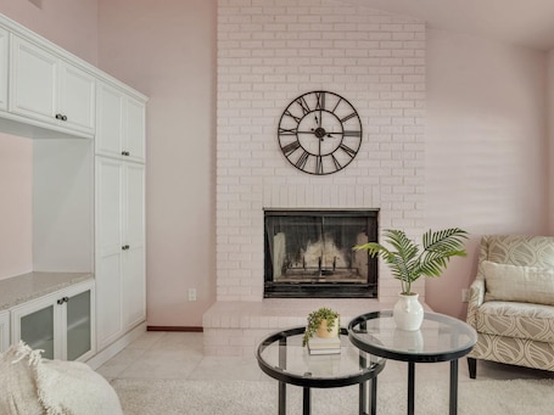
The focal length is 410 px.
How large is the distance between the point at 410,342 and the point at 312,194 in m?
1.82

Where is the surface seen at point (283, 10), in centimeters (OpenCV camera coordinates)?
(6, -175, 362)

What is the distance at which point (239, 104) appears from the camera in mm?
3693

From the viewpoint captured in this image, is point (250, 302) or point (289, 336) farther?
point (250, 302)

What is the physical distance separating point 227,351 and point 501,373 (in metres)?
2.03

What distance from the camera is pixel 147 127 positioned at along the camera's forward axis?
3912mm

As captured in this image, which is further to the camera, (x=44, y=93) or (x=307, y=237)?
(x=307, y=237)

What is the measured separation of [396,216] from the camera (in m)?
3.61

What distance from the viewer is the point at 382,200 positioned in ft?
11.8

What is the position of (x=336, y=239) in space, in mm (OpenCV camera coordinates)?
(558, 290, 3789)

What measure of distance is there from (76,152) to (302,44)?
2.03 m

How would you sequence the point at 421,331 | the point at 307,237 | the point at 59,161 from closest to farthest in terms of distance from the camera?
the point at 421,331 → the point at 59,161 → the point at 307,237

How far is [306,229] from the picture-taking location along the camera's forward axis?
3799mm

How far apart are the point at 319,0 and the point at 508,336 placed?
3077 mm

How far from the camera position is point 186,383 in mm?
2831

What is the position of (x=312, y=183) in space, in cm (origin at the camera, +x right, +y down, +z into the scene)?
(32, -22, 366)

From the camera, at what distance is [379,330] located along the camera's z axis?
2.28 meters

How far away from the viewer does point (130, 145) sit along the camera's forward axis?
364 centimetres

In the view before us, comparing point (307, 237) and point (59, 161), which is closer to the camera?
point (59, 161)

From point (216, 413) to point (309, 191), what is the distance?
1898 millimetres

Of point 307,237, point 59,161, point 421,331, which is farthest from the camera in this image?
point 307,237

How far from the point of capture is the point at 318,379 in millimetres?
1821

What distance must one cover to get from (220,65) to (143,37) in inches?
32.4
